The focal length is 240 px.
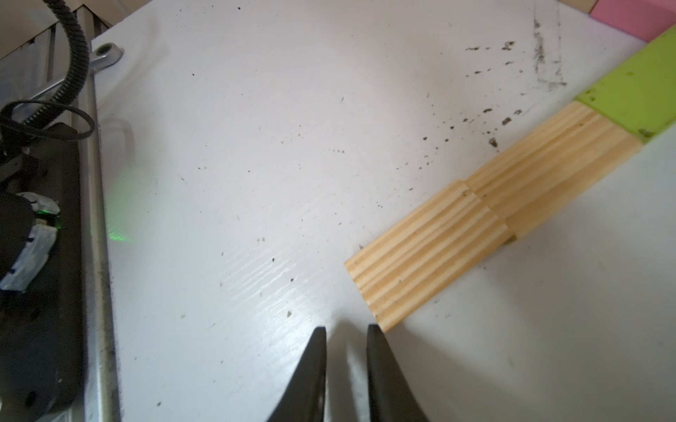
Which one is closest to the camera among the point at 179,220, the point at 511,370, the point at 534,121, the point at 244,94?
the point at 511,370

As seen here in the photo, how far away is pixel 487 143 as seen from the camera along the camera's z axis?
11.8 centimetres

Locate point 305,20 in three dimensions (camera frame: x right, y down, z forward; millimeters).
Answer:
(-29, -138, 187)

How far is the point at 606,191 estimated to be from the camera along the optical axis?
3.94 inches

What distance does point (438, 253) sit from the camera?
0.097m

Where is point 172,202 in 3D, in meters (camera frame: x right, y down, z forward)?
(-0.107, -0.003, 0.150)

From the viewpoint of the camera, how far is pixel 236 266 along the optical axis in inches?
4.89

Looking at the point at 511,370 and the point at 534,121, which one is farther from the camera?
the point at 534,121

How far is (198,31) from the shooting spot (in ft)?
0.712

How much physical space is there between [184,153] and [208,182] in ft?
0.113

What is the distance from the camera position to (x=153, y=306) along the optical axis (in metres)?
0.127

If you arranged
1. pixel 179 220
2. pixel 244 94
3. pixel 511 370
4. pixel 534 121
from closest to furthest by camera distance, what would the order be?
pixel 511 370 → pixel 534 121 → pixel 179 220 → pixel 244 94

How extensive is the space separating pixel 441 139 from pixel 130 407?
19.4 centimetres

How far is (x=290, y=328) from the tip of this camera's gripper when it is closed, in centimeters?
2.7

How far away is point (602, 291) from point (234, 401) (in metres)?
0.153

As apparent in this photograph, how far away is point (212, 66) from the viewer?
19.2 cm

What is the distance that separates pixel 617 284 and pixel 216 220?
7.25 inches

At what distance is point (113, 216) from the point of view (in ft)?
0.515

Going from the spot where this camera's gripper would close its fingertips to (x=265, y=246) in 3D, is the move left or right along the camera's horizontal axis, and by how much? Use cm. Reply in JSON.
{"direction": "left", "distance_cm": 4.1}

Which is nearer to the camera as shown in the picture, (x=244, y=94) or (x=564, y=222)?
(x=564, y=222)

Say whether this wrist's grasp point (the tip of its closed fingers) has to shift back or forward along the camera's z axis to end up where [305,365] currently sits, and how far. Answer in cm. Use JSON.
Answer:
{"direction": "back", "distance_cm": 2.2}

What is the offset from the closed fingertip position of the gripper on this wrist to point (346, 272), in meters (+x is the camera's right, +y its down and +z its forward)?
(0.001, -0.022, 0.016)

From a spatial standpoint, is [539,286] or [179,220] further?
[179,220]

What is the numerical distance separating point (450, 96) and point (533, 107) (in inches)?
1.57

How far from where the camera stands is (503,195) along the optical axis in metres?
0.098

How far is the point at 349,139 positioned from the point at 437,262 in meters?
0.079

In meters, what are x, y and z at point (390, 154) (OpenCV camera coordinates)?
(0.026, -0.027, 0.128)
